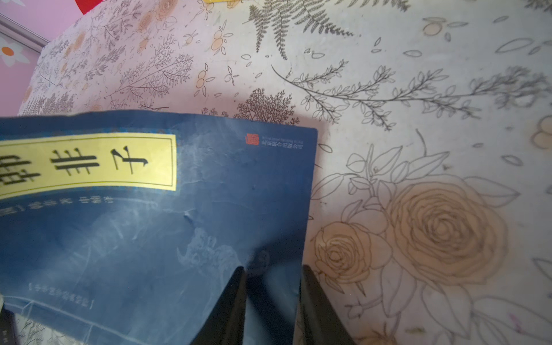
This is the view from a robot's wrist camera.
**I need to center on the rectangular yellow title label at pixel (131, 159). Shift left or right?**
The rectangular yellow title label at pixel (131, 159) lies to the gripper's left.

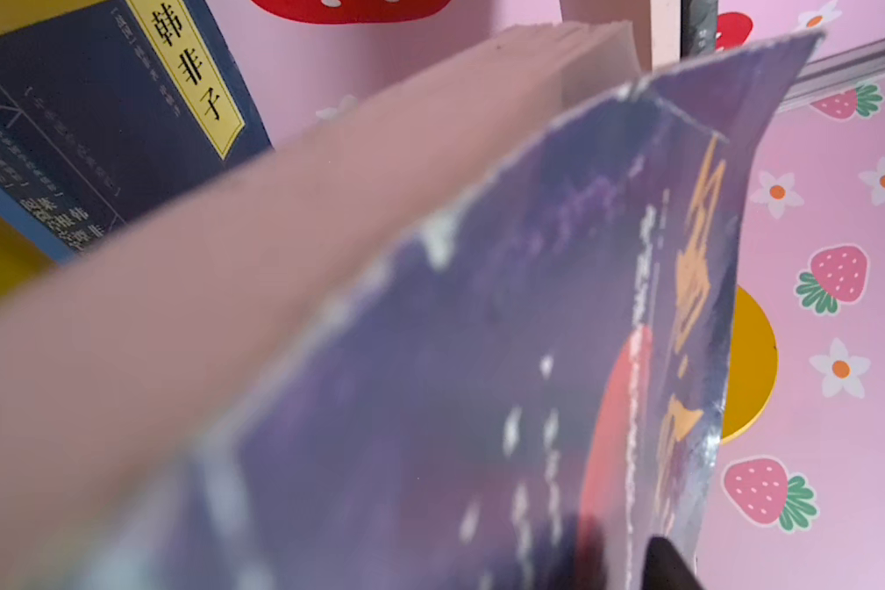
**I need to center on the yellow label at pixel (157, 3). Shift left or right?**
The yellow label at pixel (157, 3) lies to the gripper's left.

